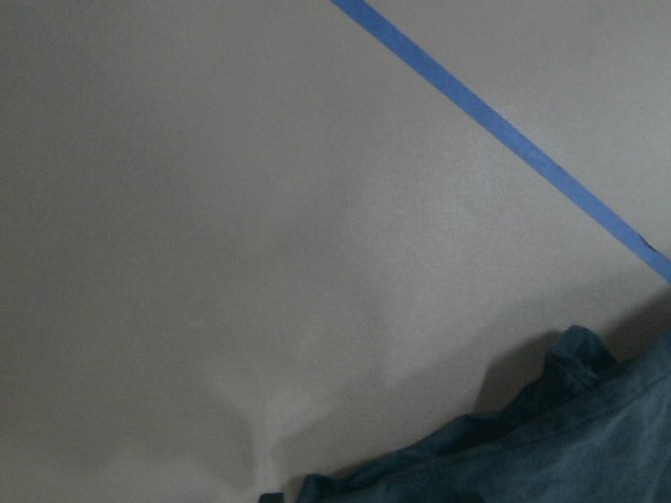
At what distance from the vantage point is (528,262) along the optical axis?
8.54 inches

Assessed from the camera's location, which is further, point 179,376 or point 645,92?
point 645,92

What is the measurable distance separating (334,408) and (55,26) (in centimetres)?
16.4

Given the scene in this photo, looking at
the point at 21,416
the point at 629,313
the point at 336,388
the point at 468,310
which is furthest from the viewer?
the point at 629,313

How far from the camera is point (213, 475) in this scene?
0.543 ft

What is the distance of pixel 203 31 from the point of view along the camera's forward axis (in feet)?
0.581

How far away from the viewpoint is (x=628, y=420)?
21.7 centimetres

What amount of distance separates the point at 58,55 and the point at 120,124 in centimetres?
2.9

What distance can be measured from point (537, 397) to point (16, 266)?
20.4cm

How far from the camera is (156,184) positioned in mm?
168

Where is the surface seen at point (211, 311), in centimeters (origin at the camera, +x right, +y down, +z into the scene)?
(-4.3, 2.0, 17.0)

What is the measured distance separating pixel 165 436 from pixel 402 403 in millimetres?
87

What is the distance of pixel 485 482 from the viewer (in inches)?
7.67

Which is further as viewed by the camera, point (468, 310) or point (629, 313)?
point (629, 313)

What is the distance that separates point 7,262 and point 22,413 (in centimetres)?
4.7

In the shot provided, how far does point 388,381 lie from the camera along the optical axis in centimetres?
19.0

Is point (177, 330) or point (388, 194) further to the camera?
point (388, 194)

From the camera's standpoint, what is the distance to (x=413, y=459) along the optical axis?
19.0 centimetres

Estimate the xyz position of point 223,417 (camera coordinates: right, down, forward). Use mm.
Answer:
(-39, 56, 168)

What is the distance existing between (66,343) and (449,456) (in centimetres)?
14.6

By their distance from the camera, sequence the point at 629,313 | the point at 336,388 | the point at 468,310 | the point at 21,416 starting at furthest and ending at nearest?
the point at 629,313
the point at 468,310
the point at 336,388
the point at 21,416

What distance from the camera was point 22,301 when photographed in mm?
151

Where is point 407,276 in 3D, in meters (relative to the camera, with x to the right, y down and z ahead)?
(0.029, 0.009, 0.196)
